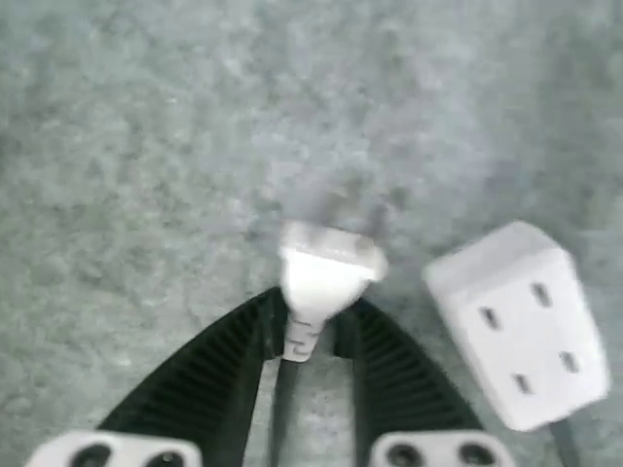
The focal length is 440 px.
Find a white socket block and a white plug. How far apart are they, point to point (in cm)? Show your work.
White socket block: pixel (521, 326), depth ≈ 10.1 cm
White plug: pixel (326, 268), depth ≈ 10.3 cm
Gap across the image ≈ 4.6 cm
Depth gap = 10.3 − 10.1 = 0.2 cm
Total distance = √(gap across the image² + depth gap²) = √(4.6² + 0.2²) = 4.6 cm
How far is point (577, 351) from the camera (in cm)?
10.4
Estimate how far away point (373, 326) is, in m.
0.11
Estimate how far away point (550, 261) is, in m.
0.10
